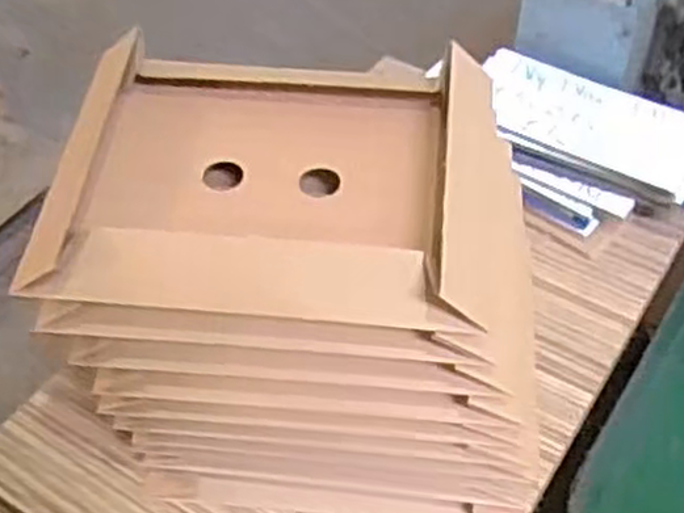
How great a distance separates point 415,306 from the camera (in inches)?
23.34

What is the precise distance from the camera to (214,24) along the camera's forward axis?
7.962 feet

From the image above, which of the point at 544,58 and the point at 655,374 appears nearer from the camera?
the point at 655,374

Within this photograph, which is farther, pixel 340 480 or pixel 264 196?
pixel 340 480

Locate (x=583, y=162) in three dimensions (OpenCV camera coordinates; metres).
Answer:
(0.238, -0.093, 0.935)

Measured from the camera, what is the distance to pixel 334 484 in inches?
29.39

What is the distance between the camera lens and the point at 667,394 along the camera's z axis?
2.955 feet

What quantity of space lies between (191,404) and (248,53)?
1811 millimetres

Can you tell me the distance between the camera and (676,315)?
98.0cm

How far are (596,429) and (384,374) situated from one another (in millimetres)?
329

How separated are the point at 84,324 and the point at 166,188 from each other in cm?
11.4

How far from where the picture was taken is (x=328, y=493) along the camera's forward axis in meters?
0.749

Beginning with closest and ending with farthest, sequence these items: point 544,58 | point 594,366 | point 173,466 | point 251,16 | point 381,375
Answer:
point 381,375
point 173,466
point 594,366
point 544,58
point 251,16

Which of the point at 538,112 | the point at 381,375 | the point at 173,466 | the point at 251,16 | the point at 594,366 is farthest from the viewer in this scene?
the point at 251,16

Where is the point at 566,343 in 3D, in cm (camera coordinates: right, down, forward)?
(21.0, 8.2, 88.4)

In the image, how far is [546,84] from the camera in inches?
40.70

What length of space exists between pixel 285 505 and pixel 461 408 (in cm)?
19.3

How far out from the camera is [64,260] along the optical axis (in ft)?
1.949

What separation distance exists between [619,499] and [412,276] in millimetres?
351

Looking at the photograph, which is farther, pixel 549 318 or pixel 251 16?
pixel 251 16

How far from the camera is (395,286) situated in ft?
1.967

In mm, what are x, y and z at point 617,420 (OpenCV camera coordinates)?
(259, 155, 887)

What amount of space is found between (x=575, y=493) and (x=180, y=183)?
0.448m
